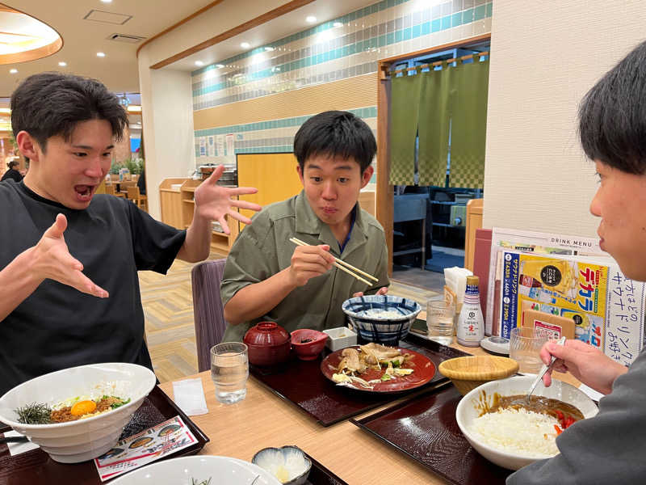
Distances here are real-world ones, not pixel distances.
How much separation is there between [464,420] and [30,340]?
120 cm

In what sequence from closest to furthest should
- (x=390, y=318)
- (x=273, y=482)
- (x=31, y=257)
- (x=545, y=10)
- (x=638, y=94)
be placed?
(x=638, y=94) → (x=273, y=482) → (x=31, y=257) → (x=390, y=318) → (x=545, y=10)

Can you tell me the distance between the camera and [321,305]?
163cm

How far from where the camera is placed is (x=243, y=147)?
7.23 metres

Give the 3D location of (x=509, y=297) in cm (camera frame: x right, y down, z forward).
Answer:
(62, 18, 151)

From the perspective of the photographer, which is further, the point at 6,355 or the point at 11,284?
the point at 6,355

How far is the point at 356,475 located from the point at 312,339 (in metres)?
0.52

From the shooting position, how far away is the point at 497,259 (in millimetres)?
1558

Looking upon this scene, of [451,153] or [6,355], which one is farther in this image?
[451,153]

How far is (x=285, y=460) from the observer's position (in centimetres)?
80

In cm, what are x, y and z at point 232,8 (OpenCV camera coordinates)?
(-117, -301, 590)

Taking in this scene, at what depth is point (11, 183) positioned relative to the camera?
1.44 m

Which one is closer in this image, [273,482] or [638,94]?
[638,94]

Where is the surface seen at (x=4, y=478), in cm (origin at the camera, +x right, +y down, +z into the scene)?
(-55, 41, 79)

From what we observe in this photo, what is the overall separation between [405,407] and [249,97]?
259 inches

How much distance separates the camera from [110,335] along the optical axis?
1451 millimetres

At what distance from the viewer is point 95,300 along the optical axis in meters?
1.42

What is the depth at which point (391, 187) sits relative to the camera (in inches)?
206

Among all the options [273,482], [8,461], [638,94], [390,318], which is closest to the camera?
[638,94]

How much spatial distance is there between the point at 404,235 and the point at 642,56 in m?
5.40

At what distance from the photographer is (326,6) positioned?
486 cm

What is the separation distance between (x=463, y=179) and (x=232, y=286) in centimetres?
352

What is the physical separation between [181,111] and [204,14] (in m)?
2.43
